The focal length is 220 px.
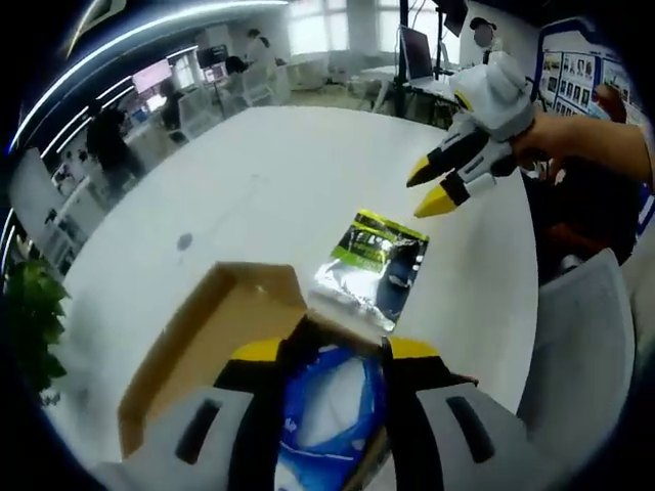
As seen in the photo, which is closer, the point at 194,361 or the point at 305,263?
the point at 194,361

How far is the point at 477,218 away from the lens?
1.078 feet

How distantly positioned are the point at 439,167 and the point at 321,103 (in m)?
3.507

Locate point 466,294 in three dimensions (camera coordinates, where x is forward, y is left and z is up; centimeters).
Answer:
(24.8, -17.6, -6.8)

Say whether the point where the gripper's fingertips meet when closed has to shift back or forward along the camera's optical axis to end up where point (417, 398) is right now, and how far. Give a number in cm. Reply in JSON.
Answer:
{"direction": "back", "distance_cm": 6.2}

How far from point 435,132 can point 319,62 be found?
14.275ft

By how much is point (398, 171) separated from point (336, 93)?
4.008 metres

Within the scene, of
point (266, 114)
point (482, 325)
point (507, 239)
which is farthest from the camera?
point (266, 114)

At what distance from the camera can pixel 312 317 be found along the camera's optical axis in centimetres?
16.2

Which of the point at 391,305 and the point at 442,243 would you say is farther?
the point at 442,243

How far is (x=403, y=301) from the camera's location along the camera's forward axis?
253mm

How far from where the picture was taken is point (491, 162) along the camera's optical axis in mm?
154

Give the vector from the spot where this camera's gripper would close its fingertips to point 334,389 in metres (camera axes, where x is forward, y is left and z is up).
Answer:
(0.039, -0.002, -0.080)

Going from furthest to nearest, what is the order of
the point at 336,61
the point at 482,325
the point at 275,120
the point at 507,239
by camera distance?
1. the point at 336,61
2. the point at 275,120
3. the point at 507,239
4. the point at 482,325

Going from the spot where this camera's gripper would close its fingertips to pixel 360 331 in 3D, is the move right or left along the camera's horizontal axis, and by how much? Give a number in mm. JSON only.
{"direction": "right", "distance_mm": 32}

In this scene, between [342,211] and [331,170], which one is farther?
[331,170]

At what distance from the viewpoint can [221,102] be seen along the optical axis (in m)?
2.485

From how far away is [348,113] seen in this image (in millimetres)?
670

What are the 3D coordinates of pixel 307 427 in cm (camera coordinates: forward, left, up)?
(13.7, 2.4, -15.9)

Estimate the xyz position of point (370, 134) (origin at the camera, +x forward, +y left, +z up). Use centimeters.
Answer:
(53.8, -9.9, 30.2)

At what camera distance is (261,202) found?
0.387m

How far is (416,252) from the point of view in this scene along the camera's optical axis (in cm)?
29.6

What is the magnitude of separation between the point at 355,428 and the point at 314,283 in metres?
0.184

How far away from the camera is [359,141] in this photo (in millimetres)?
512

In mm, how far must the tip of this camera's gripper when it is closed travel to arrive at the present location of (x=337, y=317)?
129

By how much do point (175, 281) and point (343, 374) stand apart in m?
0.304
